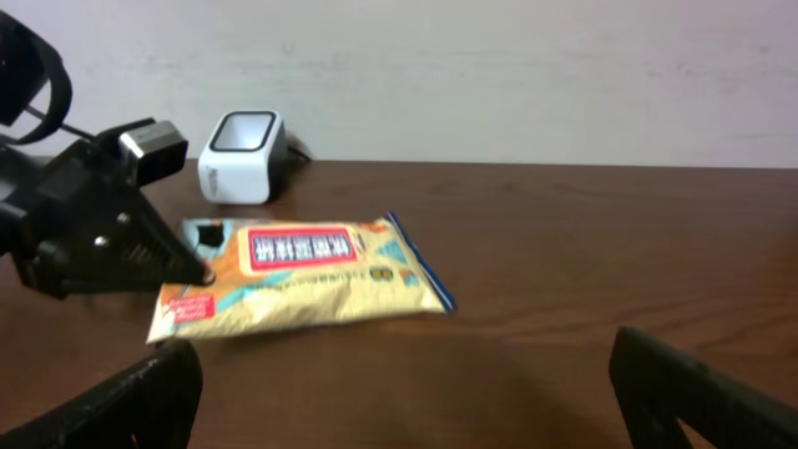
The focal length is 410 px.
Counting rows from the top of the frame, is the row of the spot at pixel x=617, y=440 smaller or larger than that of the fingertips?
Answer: The row number is larger for the spot at pixel x=617, y=440.
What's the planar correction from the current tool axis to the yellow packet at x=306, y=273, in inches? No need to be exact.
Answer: The gripper should go 3 inches left and 4 inches down.
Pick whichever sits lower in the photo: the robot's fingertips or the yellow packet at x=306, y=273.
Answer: In the photo, the robot's fingertips appear lower than the yellow packet at x=306, y=273.
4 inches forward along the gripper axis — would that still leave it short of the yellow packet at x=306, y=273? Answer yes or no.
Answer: Yes
